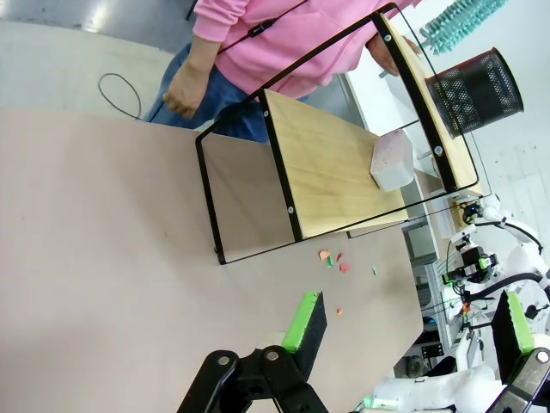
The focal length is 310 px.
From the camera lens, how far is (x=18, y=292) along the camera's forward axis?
0.782 ft
